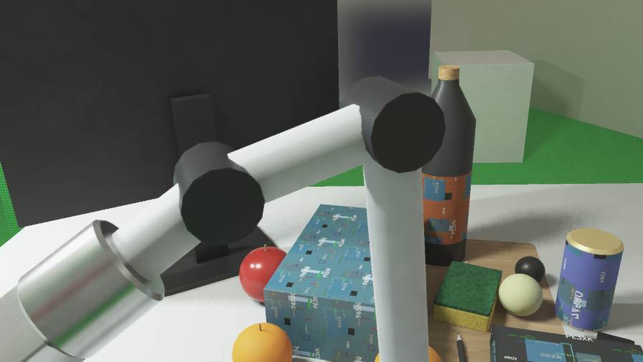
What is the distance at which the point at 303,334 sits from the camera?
0.650 meters

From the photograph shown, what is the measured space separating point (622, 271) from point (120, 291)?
780mm

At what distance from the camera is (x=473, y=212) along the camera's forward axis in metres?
1.027

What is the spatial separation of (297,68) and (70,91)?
342 millimetres

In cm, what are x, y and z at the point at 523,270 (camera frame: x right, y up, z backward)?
(29.8, -13.2, -77.7)

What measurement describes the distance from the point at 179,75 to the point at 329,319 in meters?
0.415

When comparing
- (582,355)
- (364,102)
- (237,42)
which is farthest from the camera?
(237,42)

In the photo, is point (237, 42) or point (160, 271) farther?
point (237, 42)

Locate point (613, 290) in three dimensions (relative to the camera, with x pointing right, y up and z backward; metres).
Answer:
(0.372, -0.139, -0.672)

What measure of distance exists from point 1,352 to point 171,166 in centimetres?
51.5

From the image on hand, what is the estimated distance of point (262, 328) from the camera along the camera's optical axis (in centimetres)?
61.5

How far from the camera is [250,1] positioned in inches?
31.18

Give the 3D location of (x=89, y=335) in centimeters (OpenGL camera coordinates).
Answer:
(-14.1, -9.4, -32.1)

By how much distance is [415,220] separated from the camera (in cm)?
37.3

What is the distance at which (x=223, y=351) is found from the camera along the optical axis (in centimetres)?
67.8

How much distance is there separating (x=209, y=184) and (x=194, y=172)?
0.59 inches

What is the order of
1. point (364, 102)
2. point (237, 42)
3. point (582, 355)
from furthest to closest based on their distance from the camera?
point (237, 42)
point (582, 355)
point (364, 102)

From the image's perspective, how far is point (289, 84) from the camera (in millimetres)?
867

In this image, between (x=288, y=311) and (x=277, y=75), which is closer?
(x=288, y=311)

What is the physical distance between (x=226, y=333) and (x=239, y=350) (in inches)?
4.62

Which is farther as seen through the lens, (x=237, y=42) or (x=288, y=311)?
(x=237, y=42)

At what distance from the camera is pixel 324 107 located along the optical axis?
91.2 centimetres

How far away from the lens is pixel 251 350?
23.36 inches
